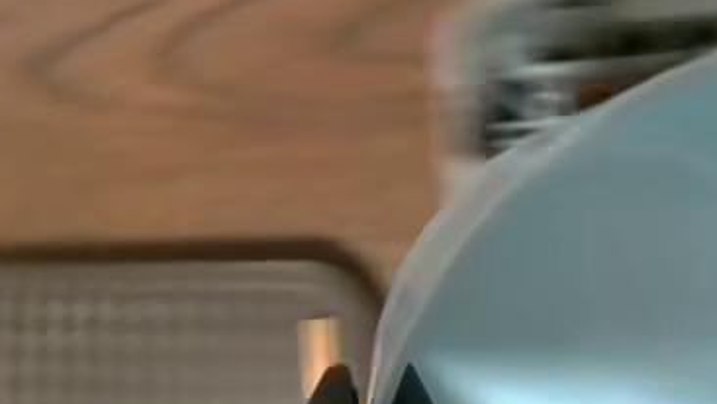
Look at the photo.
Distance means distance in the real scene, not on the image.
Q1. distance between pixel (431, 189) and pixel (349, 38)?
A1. 100mm

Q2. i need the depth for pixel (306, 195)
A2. 363mm

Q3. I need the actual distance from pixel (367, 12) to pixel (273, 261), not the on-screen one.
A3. 152mm

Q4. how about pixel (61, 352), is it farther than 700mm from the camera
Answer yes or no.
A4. no

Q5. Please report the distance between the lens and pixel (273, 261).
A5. 359mm

